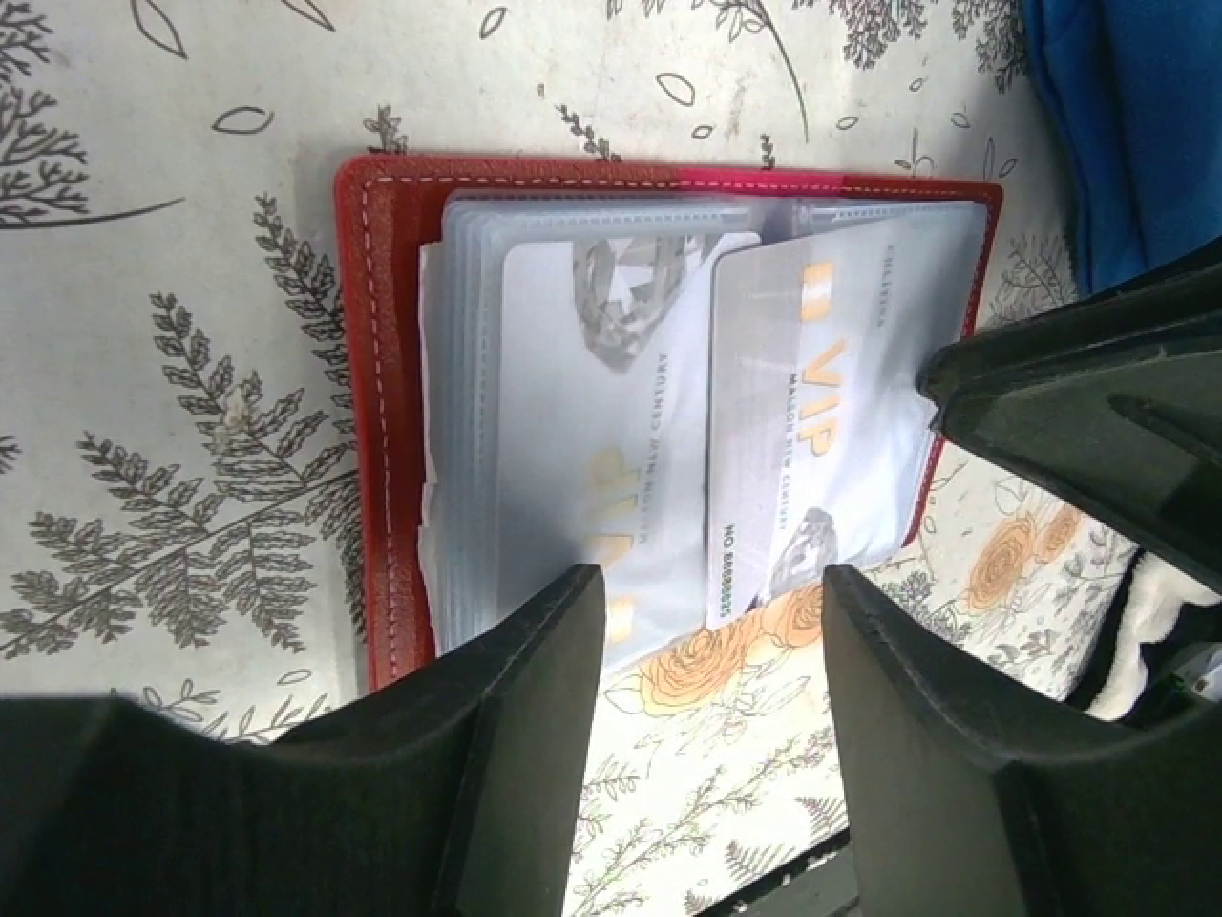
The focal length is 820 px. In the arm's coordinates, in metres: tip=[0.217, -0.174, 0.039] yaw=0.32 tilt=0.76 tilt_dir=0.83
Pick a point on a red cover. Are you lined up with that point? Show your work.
Red cover: pixel (392, 190)
Spot straight below the gripper: (658, 529)
Offset right in the picture ≈ -0.035 m
Offset up in the picture ≈ 0.067 m
Picture right, in the arm's axes = (cos(yaw), sin(yaw)) = (cos(0.32), sin(0.32)) = (0.949, 0.315)
Picture up, in the arm's axes = (-sin(yaw), cos(yaw)) = (-0.315, 0.949)
Move = offset right · picture right + offset up · picture up = -0.035 · (0.949, 0.315) + 0.067 · (-0.315, 0.949) = (-0.054, 0.053) m
New position = tip + move = (0.217, -0.174) + (-0.054, 0.053) = (0.163, -0.121) m
Length of the move = √((-0.054)² + 0.053²) = 0.076 m
Lined up (within 0.02 m)? 0.076 ≥ 0.02, so no
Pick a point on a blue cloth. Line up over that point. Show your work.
Blue cloth: pixel (1207, 94)
Spot straight below the gripper: (658, 529)
Offset right in the picture ≈ 0.153 m
Offset up in the picture ≈ 0.070 m
Picture right, in the arm's axes = (cos(yaw), sin(yaw)) = (cos(0.32), sin(0.32)) = (0.949, 0.315)
Picture up, in the arm's axes = (-sin(yaw), cos(yaw)) = (-0.315, 0.949)
Move = offset right · picture right + offset up · picture up = 0.153 · (0.949, 0.315) + 0.070 · (-0.315, 0.949) = (0.123, 0.115) m
New position = tip + move = (0.217, -0.174) + (0.123, 0.115) = (0.340, -0.059) m
Length of the move = √(0.123² + 0.115²) = 0.168 m
Lined up to begin with (within 0.02 m)? 0.168 ≥ 0.02, so no
